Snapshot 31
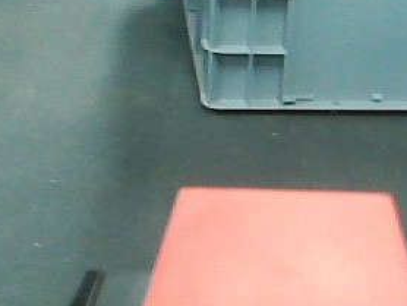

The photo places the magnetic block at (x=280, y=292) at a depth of 0.085m.
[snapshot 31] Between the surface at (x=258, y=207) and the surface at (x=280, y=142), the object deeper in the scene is the surface at (x=280, y=142).
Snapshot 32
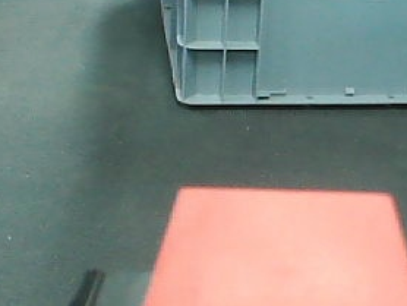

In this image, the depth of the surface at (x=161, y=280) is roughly 0.087m.
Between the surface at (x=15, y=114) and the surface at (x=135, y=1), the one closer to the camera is the surface at (x=15, y=114).
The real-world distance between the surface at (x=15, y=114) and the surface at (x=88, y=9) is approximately 0.408m.
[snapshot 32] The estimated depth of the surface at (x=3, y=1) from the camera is 1.163m.
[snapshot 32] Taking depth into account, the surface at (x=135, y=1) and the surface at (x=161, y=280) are 1.147m apart.
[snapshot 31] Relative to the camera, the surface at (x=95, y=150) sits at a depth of 0.708m.
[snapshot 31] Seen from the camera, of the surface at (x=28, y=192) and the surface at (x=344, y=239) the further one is the surface at (x=28, y=192).
